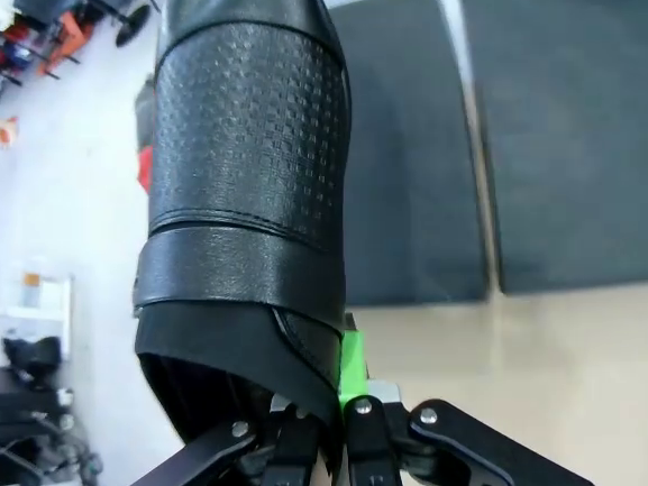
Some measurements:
<question>From this vantage point, how far off is the surface at <67, 314>? Use cm. Number only.</question>
<answer>204.3</answer>
<question>the camera and the black perforated shoe seen at <248, 184> less than 8 cm apart? Answer yes or no.</question>
<answer>no</answer>
<question>At what distance from the camera does the surface at <39, 295> appear? Use cm. Number only.</question>
<answer>200.7</answer>
<question>Is the surface at <523, 175> more remote from the camera than the surface at <318, 171>? Answer yes or no.</question>
<answer>yes</answer>
<question>What is the depth value of the surface at <607, 174>? Use cm. Number only.</question>
<answer>24.4</answer>
<question>distance camera the surface at <586, 317>
Use cm. Number only.</question>
<answer>29.9</answer>
<question>From where this photo was taken, how far away is the surface at <413, 256>? Use cm. Number only.</question>
<answer>30.9</answer>
